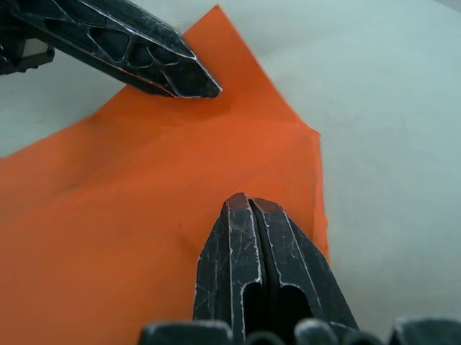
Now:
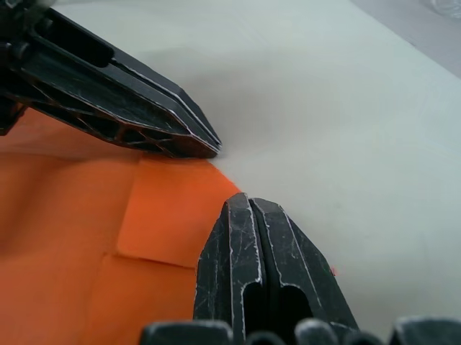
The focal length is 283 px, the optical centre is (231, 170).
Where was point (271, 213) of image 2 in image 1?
on the gripper
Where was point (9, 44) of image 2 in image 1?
out of view
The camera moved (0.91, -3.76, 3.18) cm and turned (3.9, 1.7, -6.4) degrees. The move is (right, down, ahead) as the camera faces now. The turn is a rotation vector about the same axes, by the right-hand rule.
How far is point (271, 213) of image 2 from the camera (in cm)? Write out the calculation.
Match in image 1: it moves with the camera, so can't triangulate
Depth ≈ 7.6 cm
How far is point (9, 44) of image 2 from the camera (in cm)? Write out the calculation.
Match in image 1: out of view, so can't triangulate
Depth ≈ 8.2 cm
